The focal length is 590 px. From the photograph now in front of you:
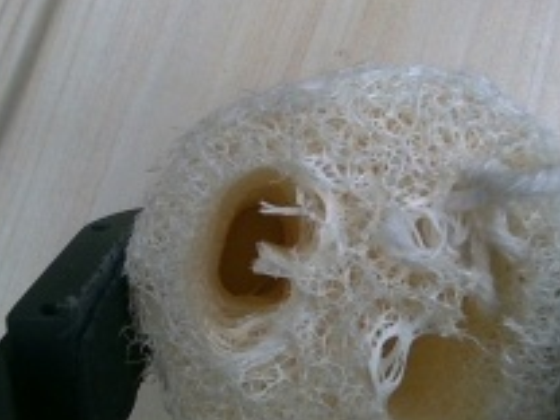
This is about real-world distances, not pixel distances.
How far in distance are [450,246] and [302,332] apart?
0.069ft

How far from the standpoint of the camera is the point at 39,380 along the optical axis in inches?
2.68

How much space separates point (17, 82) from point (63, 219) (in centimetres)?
4.0

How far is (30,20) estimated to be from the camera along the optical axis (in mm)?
160

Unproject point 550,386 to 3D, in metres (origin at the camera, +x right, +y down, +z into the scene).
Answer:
(0.034, 0.022, 0.074)

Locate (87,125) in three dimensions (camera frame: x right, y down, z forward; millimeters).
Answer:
(-52, -23, 157)

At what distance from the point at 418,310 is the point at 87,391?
0.041 metres

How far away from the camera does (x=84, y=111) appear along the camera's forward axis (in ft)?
0.516

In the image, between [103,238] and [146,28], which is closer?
[103,238]

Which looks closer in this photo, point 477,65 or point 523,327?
point 523,327

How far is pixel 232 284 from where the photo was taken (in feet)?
0.260

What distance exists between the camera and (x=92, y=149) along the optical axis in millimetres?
156

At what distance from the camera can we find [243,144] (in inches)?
2.94

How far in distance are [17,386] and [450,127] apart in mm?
61

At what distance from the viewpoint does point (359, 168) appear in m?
0.072

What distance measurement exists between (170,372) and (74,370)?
0.014 metres

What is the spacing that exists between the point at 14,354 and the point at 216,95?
10.4 centimetres

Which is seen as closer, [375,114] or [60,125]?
[375,114]

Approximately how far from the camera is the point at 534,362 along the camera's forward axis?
0.073 metres

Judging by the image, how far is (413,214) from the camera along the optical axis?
0.235 ft

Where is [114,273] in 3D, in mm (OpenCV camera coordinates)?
(-23, 9, 80)
